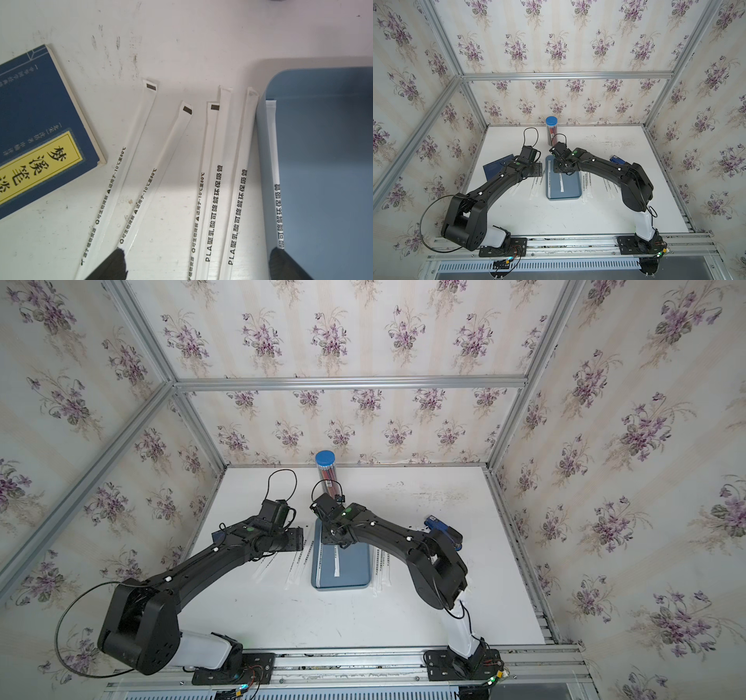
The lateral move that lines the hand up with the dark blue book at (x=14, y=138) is 18.0 centimeters left.
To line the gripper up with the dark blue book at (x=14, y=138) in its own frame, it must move 2.6 centimeters up.
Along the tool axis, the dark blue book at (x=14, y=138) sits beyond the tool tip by 9.7 centimeters.
